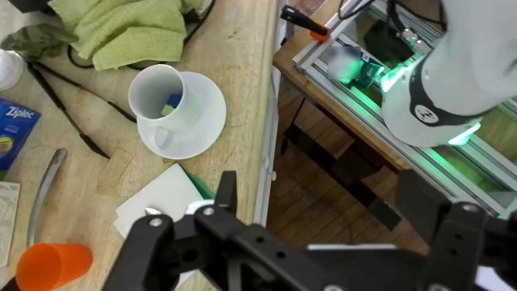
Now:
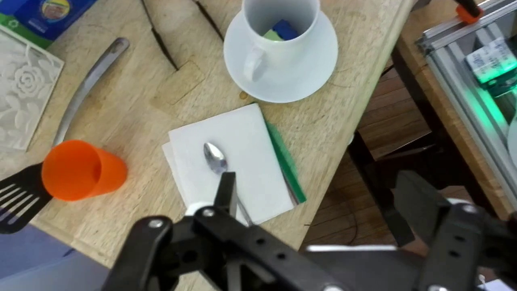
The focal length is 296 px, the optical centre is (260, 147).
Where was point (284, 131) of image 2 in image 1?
[205, 177]
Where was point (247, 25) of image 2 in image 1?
[134, 114]
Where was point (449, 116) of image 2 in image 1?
[337, 116]
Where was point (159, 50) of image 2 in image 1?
[91, 148]
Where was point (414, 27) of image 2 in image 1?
[289, 56]
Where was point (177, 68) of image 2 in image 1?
[108, 157]
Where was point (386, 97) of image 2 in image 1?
hidden
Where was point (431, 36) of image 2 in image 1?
[299, 60]
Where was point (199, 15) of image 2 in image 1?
[114, 110]
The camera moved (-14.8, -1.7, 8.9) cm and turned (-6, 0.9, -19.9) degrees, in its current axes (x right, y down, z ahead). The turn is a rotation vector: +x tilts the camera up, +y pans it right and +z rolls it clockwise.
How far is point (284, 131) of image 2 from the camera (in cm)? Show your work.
In image 1: (205, 177)
Lens distortion: small
Without the rotation = (205, 177) rotated by (6, -0.9, 19.9) degrees = (199, 125)
Disparity in x = 199 − 284 = -85 px
Pixels from centre = 199 − 260 = -61 px
Depth = (focal length × move right − pixels from centre × move ahead) ÷ disparity = (296 × (-14.8) − (-61) × 8.9) ÷ (-85) = (-4380.8 − (-542.9)) ÷ (-85) = -3837.9 ÷ (-85) = 45.2 cm
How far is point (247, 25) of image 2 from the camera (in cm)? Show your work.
In image 1: (134, 114)
Lens distortion: small
Without the rotation = (134, 114) rotated by (6, -0.9, 19.9) degrees = (150, 39)
Disparity in x = 150 − 247 = -97 px
Pixels from centre = 150 − 260 = -110 px
Depth = (focal length × move right − pixels from centre × move ahead) ÷ disparity = (296 × (-14.8) − (-110) × 8.9) ÷ (-97) = (-4380.8 − (-979)) ÷ (-97) = -3401.8 ÷ (-97) = 35.1 cm
